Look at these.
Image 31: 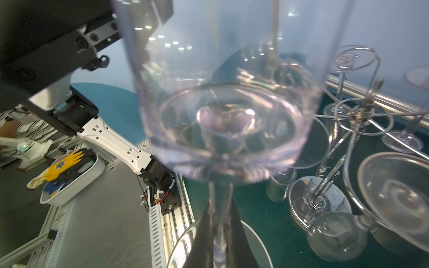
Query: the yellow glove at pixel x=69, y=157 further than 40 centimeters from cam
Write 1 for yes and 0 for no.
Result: 1
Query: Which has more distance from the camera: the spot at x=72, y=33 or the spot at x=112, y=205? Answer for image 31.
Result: The farther one is the spot at x=112, y=205.
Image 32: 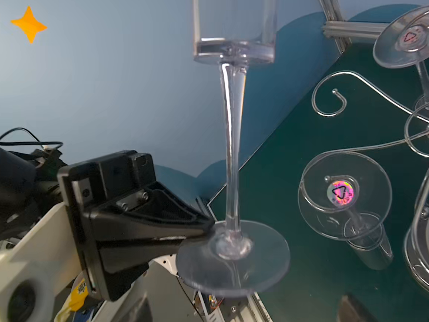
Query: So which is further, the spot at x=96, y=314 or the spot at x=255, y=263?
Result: It would be the spot at x=96, y=314.
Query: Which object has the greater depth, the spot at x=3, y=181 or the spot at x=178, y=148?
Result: The spot at x=178, y=148, by depth.
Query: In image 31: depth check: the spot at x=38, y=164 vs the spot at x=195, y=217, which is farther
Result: Probably the spot at x=38, y=164.
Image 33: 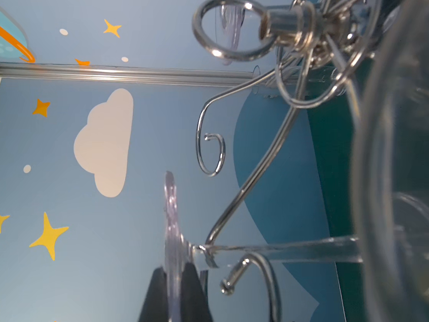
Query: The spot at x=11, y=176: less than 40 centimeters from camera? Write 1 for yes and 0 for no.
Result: 0
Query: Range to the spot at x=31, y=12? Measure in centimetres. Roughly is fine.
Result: It's about 52 centimeters away.
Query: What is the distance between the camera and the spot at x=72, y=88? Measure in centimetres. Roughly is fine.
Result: I'd say 73 centimeters.
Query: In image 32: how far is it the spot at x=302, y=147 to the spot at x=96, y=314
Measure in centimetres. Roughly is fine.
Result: Approximately 81 centimeters.
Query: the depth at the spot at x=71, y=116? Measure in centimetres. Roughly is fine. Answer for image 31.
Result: It's 37 centimeters away.
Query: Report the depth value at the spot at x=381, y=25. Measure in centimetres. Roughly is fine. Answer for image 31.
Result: Estimated at 43 centimeters.
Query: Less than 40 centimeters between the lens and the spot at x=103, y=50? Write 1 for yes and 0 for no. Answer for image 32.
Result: 0
